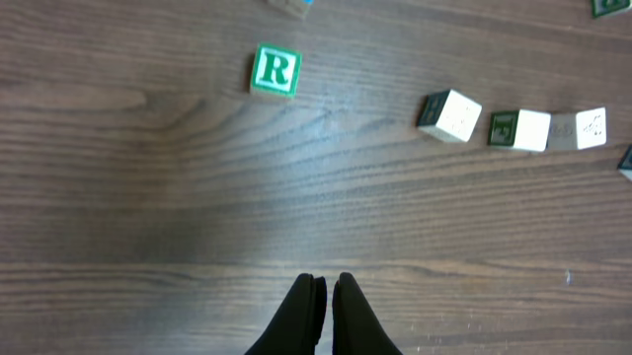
Measured horizontally, which side edge of the photo is a shorter distance from the wooden cube at (450, 112): left or right?
A: right B: left
A
If I poke the left side of the wooden cube at (450, 112), as seen in the image, does it move closer to the green-edged cube at (277, 60)?
A: yes B: no
B
